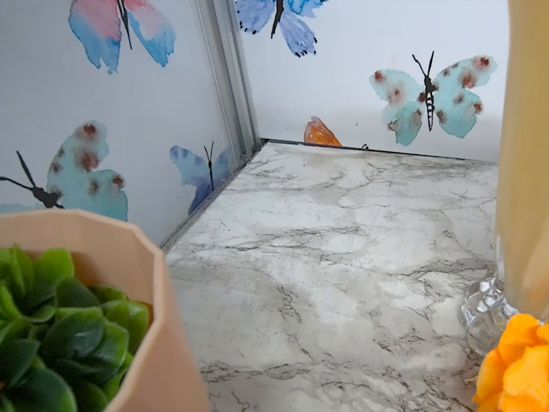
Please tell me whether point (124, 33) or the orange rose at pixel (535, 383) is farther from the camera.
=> Point (124, 33).
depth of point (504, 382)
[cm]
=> 13.8cm.
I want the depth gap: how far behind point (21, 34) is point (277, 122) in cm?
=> 20.6cm.
